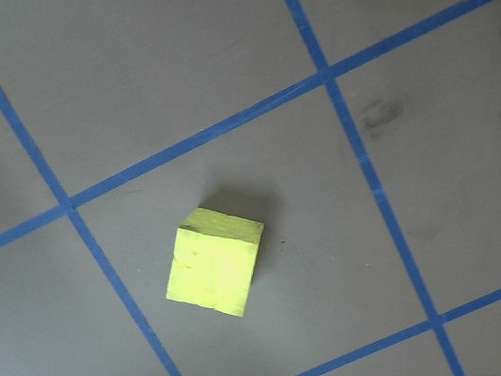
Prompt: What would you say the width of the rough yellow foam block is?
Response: Roughly 0.061 m

